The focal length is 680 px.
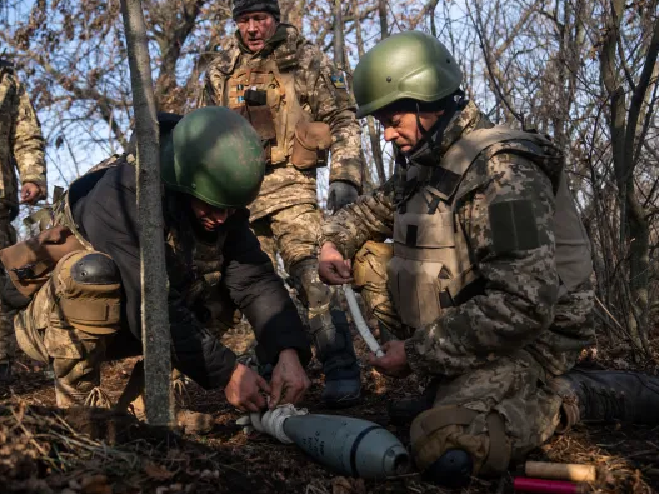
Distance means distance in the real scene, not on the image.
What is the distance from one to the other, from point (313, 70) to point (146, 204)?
292 cm

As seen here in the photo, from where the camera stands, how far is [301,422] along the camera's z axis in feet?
9.29

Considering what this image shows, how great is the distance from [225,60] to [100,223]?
7.83ft

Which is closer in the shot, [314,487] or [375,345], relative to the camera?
[314,487]

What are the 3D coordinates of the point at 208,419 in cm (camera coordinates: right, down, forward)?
(-56, 79, 311)

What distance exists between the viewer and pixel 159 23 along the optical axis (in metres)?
12.0

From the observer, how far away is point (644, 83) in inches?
159

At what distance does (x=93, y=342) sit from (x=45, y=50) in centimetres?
952

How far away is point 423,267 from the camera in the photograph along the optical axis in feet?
10.2

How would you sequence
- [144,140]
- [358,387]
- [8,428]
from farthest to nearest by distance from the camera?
[358,387], [144,140], [8,428]

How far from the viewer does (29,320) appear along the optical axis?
3583 millimetres

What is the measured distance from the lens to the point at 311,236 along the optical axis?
471cm

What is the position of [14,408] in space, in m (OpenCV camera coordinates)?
(-0.97, 0.50, 2.07)

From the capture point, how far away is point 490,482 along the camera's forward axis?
8.33 feet

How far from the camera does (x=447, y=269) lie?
3050mm

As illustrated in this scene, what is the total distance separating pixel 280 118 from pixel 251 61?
499mm

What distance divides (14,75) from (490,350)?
4.64m

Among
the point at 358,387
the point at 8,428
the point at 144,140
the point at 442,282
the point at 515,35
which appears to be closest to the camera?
the point at 8,428

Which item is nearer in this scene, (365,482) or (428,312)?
(365,482)

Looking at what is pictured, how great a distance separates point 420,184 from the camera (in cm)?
323

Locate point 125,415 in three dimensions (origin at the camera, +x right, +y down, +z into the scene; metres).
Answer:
(-0.71, 0.59, 2.34)

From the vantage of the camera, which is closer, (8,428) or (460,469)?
(8,428)

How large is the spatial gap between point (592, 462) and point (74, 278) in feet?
7.79
